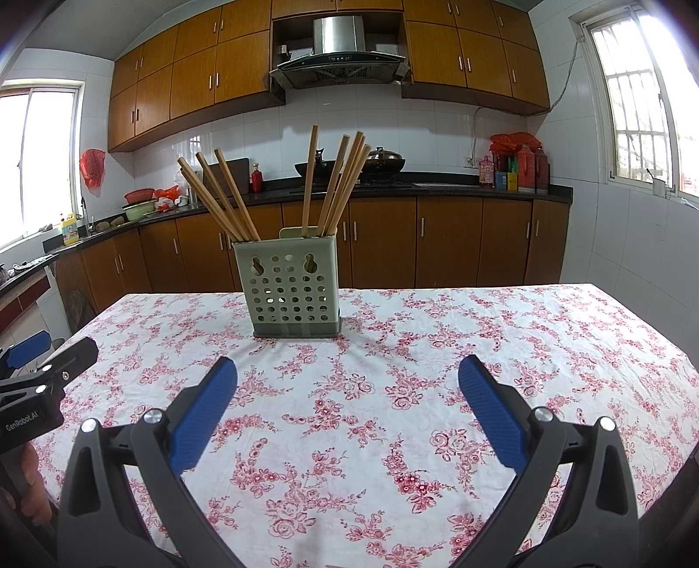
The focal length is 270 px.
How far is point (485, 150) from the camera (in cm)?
172.9
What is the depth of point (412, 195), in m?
1.383
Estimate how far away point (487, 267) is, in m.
1.524
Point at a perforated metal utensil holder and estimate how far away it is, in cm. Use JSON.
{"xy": [289, 273], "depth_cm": 32.9}
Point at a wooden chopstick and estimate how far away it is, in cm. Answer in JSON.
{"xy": [248, 223], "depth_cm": 29.7}
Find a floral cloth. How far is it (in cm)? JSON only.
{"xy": [348, 450], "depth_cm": 19.9}
